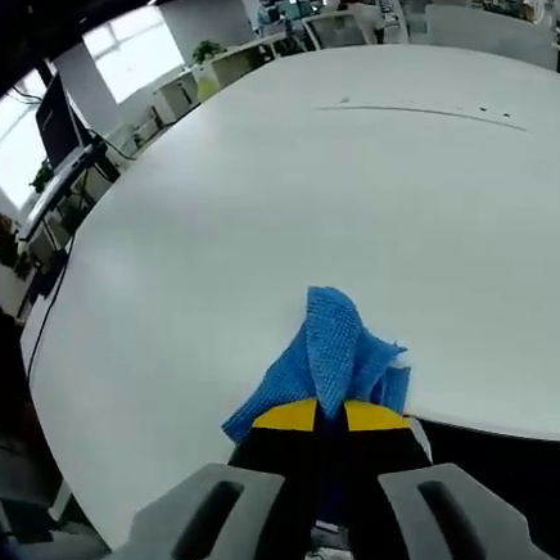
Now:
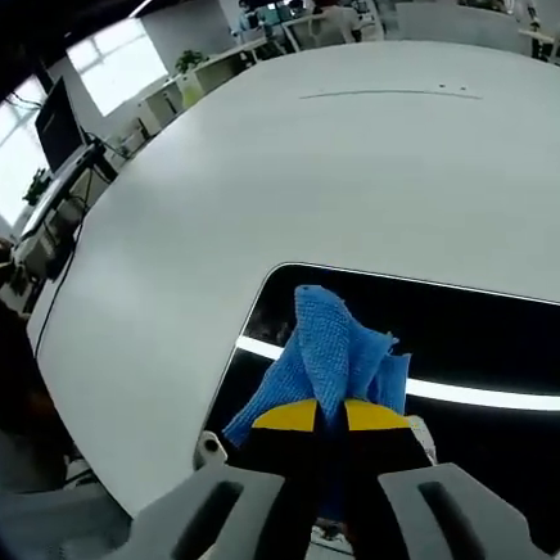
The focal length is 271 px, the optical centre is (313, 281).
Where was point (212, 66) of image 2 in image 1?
[230, 57]
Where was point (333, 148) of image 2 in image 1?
[351, 190]
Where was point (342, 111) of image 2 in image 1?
[364, 134]
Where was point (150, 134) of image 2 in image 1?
[164, 123]
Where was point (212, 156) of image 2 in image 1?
[209, 179]
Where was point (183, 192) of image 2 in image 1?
[173, 224]
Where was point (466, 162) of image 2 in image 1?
[512, 229]
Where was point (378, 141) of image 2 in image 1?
[407, 187]
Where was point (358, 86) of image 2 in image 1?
[384, 101]
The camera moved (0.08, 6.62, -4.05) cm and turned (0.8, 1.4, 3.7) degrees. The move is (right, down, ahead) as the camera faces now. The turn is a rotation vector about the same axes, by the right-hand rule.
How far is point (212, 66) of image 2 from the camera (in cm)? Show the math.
In image 1: (230, 57)
Lens distortion: too large to triangulate
Depth by eye ~ 274.9 cm
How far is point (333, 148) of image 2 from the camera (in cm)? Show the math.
In image 1: (351, 190)
Lens distortion: too large to triangulate
Depth by eye ~ 26.8 cm
